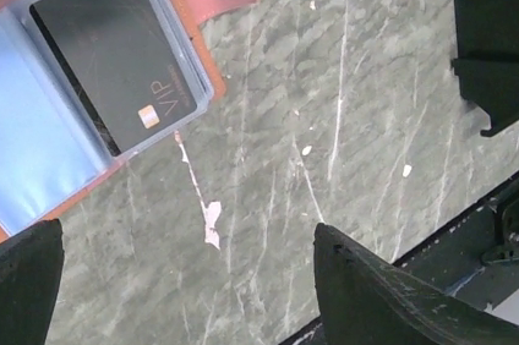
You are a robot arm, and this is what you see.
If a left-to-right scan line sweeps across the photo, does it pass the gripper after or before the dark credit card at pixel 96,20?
after
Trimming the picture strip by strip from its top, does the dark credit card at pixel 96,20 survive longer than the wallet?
no
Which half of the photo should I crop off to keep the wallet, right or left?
right
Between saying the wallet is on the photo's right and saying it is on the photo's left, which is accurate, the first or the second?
the second
